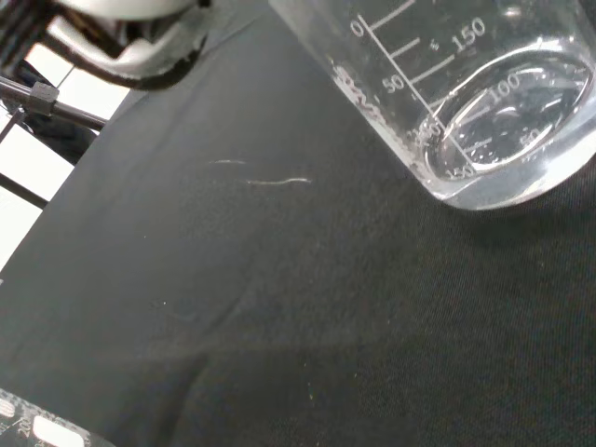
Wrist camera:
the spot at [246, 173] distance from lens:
32.6 cm
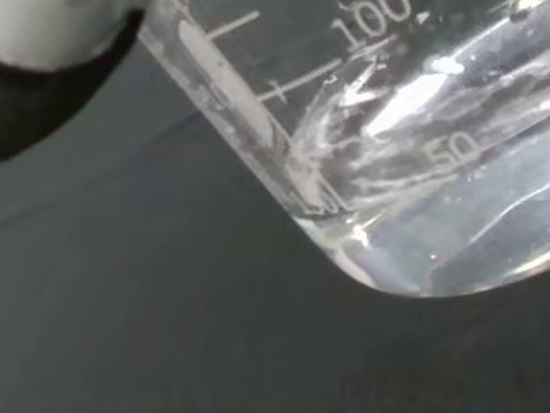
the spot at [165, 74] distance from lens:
58.0 cm
